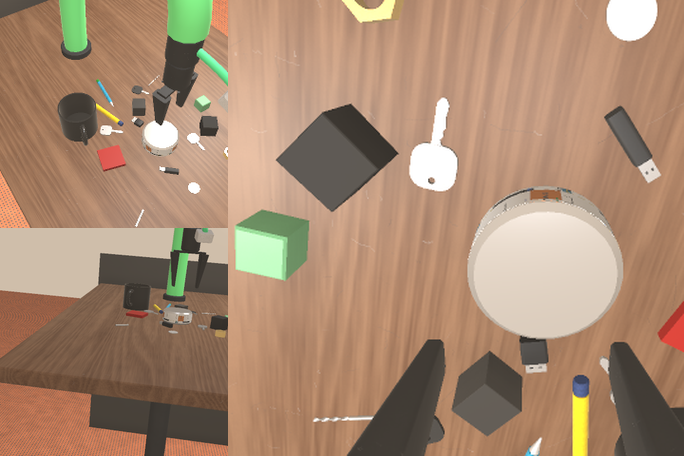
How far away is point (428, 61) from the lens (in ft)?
0.732

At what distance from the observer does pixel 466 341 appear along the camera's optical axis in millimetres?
289

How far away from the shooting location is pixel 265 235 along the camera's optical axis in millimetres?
247

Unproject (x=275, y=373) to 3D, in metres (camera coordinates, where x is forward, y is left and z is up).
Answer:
(0.324, 0.125, -0.103)

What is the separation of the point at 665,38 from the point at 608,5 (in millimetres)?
33

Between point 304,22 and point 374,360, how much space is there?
212 millimetres

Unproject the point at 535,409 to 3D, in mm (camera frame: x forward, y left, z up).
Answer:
(304, -58, -133)

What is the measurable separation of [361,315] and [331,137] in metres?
0.130

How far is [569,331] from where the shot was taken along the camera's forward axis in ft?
0.763

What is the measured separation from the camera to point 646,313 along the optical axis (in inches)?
10.21

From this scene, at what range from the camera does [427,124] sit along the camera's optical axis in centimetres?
23.6

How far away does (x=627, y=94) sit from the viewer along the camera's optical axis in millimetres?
211

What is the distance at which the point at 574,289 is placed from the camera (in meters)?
0.222

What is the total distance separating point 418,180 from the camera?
0.246 meters

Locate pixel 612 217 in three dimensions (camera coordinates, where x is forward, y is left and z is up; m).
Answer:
(0.238, -0.092, 0.006)
